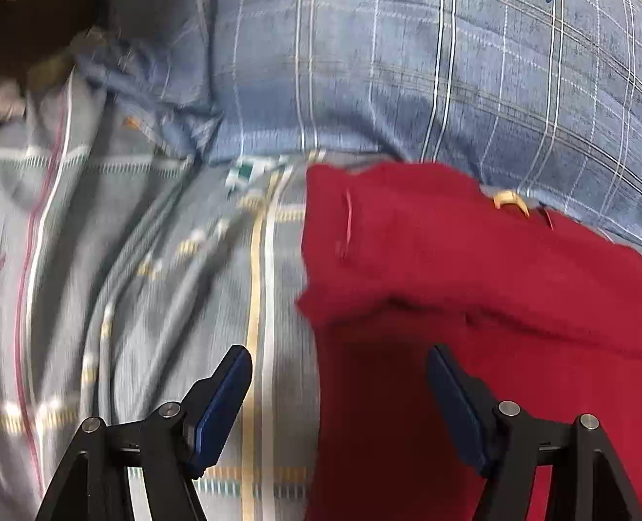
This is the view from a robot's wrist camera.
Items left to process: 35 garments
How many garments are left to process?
There are 35 garments left to process.
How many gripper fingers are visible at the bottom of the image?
Two gripper fingers are visible.
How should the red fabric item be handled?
Grasp a fold gently and lift slowly.
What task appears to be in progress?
The gripper appears to be handling pieces of fabric, possibly to fold or sort them.
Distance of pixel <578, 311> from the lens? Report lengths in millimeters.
157 millimetres
